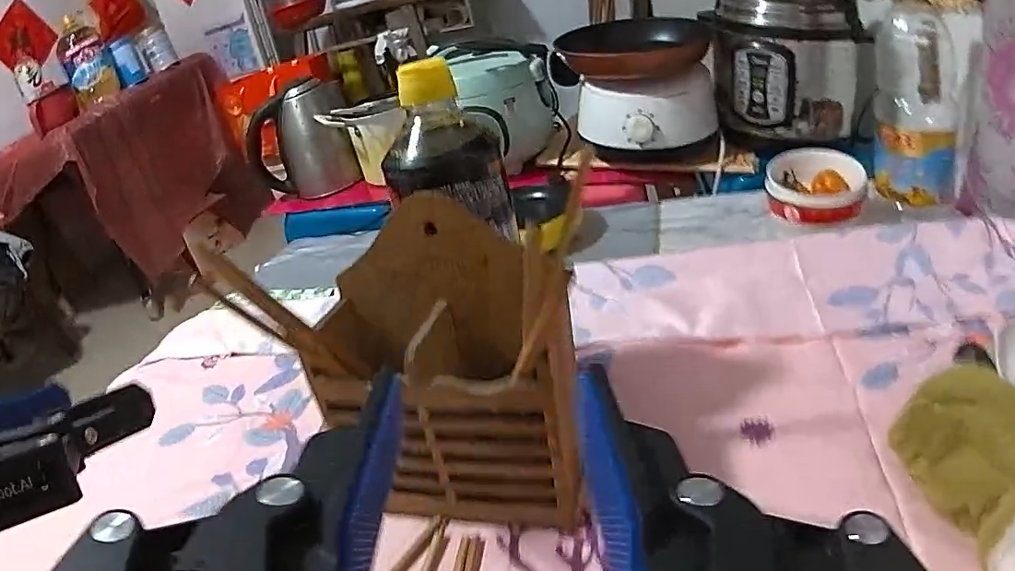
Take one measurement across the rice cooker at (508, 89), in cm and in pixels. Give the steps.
Real size ≈ 20.6 cm
Endpoints: (484, 41), (540, 151)
Size in the image = √((540 - 484)² + (151 - 41)²) = 123 px
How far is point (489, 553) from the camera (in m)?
0.304
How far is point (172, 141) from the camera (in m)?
1.748
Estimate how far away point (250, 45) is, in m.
2.183
